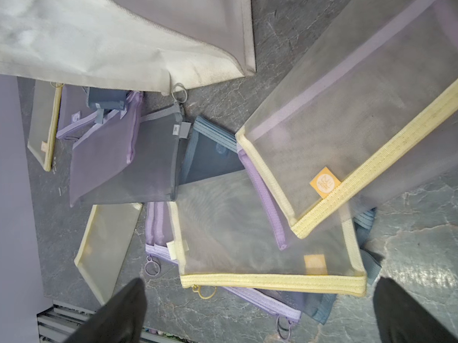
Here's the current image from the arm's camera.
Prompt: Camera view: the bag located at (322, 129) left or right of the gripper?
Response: right

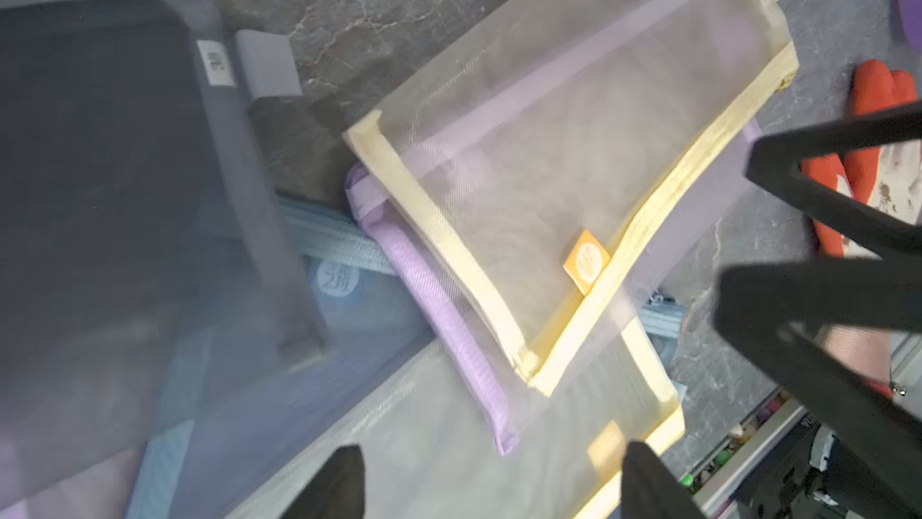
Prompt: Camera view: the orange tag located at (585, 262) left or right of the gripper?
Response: right

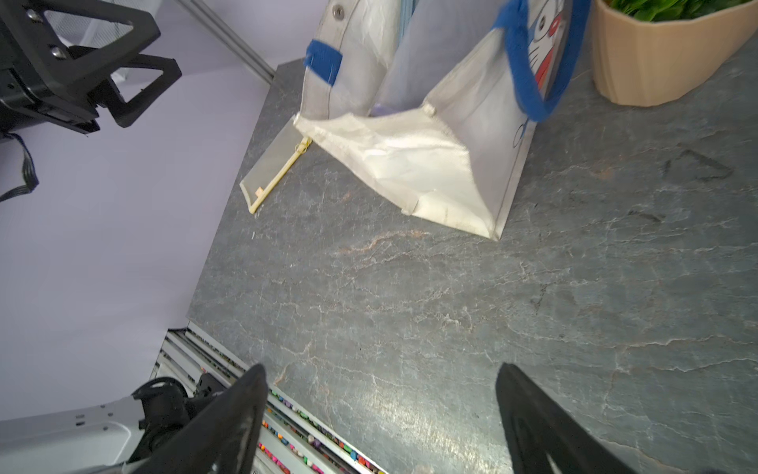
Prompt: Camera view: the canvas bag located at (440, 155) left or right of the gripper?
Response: right

